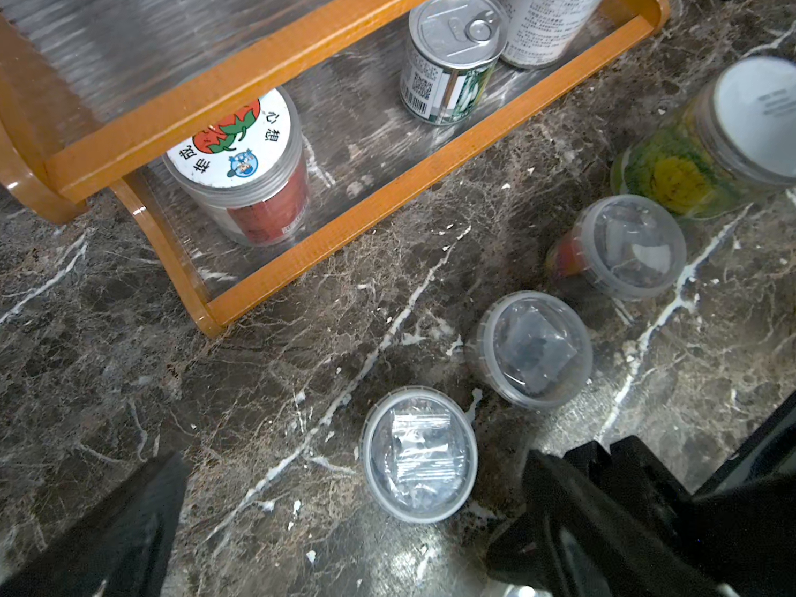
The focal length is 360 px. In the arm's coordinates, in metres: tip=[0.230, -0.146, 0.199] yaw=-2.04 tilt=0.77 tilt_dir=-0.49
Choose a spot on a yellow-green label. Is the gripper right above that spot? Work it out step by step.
Yellow-green label: pixel (672, 174)
Where the gripper would land: (349, 415)
Gap right in the picture ~ 0.239 m
Gap up in the picture ~ 0.161 m
Picture right, in the arm's axes = (cos(yaw), sin(yaw)) = (cos(-2.04), sin(-2.04)) = (-0.452, -0.892)
Picture up, in the arm's axes = (-sin(yaw), cos(yaw)) = (0.892, -0.452)
Move = gap right * picture right + gap up * picture up = 0.239 * (-0.452, -0.892) + 0.161 * (0.892, -0.452) = (0.036, -0.286) m
Target = tip + move = (0.230, -0.146) + (0.036, -0.286) = (0.266, -0.432) m
Length of the move = sqrt(0.036**2 + (-0.286)**2) = 0.288 m
Lined up (within 0.02 m)? 0.288 >= 0.02, so no
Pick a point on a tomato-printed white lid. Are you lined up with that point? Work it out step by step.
Tomato-printed white lid: pixel (239, 178)
Where the gripper would land: (349, 415)
Gap right in the picture ~ -0.063 m
Gap up in the picture ~ 0.125 m
Picture right, in the arm's axes = (cos(yaw), sin(yaw)) = (cos(-2.04), sin(-2.04)) = (-0.452, -0.892)
Picture up, in the arm's axes = (-sin(yaw), cos(yaw)) = (0.892, -0.452)
Move = gap right * picture right + gap up * picture up = -0.063 * (-0.452, -0.892) + 0.125 * (0.892, -0.452) = (0.140, 0.000) m
Target = tip + move = (0.230, -0.146) + (0.140, 0.000) = (0.370, -0.146) m
Length of the move = sqrt(0.140**2 + 0.000**2) = 0.140 m
Lined up (within 0.02 m)? 0.140 >= 0.02, so no
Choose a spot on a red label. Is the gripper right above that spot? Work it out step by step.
Red label: pixel (569, 256)
Where the gripper would land: (349, 415)
Gap right in the picture ~ 0.159 m
Gap up in the picture ~ 0.104 m
Picture right, in the arm's axes = (cos(yaw), sin(yaw)) = (cos(-2.04), sin(-2.04)) = (-0.452, -0.892)
Picture up, in the arm's axes = (-sin(yaw), cos(yaw)) = (0.892, -0.452)
Move = gap right * picture right + gap up * picture up = 0.159 * (-0.452, -0.892) + 0.104 * (0.892, -0.452) = (0.021, -0.189) m
Target = tip + move = (0.230, -0.146) + (0.021, -0.189) = (0.251, -0.335) m
Length of the move = sqrt(0.021**2 + (-0.189)**2) = 0.190 m
Lined up (within 0.02 m)? 0.190 >= 0.02, so no
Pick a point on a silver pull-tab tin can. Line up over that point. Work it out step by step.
Silver pull-tab tin can: pixel (452, 53)
Where the gripper would land: (349, 415)
Gap right in the picture ~ 0.074 m
Gap up in the picture ~ 0.237 m
Picture right, in the arm's axes = (cos(yaw), sin(yaw)) = (cos(-2.04), sin(-2.04)) = (-0.452, -0.892)
Picture up, in the arm's axes = (-sin(yaw), cos(yaw)) = (0.892, -0.452)
Move = gap right * picture right + gap up * picture up = 0.074 * (-0.452, -0.892) + 0.237 * (0.892, -0.452) = (0.178, -0.173) m
Target = tip + move = (0.230, -0.146) + (0.178, -0.173) = (0.408, -0.319) m
Length of the move = sqrt(0.178**2 + (-0.173)**2) = 0.248 m
Lined up to begin with (within 0.02 m)? 0.248 >= 0.02, so no
